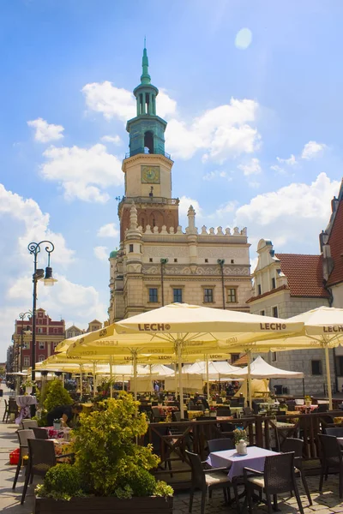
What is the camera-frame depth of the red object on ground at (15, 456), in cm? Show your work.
Opposite edges: (15, 448), (14, 465)
Actual span parallel to the image plane ≈ 39.0 cm
Span in pixels = √((15 - 14)² + (465 - 448)²) = 17 px
Focal length ≈ 520 px
Depth = focal length · actual span / span in pixels = 520 · 39.0 / 17 = 1192.9 cm
